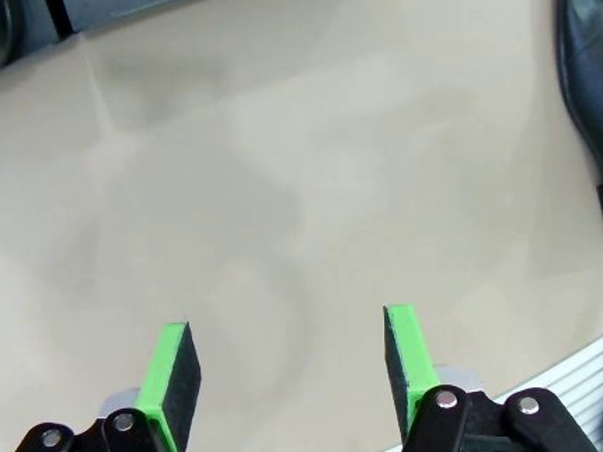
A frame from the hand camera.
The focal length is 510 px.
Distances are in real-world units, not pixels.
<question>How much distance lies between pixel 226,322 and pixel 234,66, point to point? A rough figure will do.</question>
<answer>about 18 cm</answer>
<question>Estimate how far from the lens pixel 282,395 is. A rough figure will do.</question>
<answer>about 39 cm</answer>
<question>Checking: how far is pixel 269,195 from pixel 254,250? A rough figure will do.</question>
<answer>about 4 cm</answer>
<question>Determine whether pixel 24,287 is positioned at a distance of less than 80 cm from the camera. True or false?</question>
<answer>true</answer>
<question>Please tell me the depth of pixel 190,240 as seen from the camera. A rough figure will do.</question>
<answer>about 35 cm</answer>
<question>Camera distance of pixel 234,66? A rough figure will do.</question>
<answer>about 33 cm</answer>
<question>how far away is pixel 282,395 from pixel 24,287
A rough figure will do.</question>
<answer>about 21 cm</answer>
